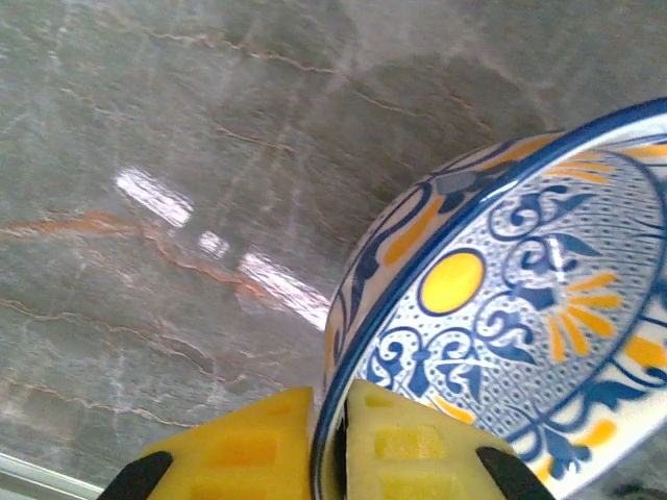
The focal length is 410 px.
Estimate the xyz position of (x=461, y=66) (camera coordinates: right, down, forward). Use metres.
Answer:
(0.037, -0.051, 0.113)

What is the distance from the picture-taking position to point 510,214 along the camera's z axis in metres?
0.11

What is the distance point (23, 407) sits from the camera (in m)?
0.15

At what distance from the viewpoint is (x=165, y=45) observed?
0.338 feet

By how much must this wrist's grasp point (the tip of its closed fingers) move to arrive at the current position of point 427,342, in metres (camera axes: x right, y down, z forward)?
(0.030, -0.006, 0.035)

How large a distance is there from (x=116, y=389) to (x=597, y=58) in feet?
0.63

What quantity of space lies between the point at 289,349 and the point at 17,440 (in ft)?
0.38

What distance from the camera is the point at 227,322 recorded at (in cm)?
14.4

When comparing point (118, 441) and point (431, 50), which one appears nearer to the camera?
point (431, 50)

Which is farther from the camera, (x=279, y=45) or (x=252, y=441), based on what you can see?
(x=279, y=45)

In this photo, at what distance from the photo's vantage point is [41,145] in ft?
0.36

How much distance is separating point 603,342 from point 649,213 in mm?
44

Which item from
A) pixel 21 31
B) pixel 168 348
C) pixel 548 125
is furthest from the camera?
pixel 168 348

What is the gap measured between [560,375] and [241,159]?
0.395 ft

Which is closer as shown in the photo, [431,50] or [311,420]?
[311,420]

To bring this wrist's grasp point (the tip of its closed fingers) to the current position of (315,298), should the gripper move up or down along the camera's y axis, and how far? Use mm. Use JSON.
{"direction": "up", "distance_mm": 18}

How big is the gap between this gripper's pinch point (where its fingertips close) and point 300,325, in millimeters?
56

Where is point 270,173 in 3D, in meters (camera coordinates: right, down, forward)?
(-0.017, -0.023, 0.121)

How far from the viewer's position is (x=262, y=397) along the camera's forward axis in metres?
0.16

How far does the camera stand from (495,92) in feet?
0.38

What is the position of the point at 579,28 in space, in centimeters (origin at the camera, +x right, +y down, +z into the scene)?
(6.9, -6.1, 11.1)

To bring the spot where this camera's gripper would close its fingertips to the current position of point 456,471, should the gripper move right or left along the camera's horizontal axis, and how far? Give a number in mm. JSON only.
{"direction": "right", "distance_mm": 17}

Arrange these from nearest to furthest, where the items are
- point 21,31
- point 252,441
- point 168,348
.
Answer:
point 252,441 → point 21,31 → point 168,348

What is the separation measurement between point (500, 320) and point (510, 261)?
0.02 meters

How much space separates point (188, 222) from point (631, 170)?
12.1 centimetres

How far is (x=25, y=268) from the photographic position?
127mm

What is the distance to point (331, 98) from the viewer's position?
113 millimetres
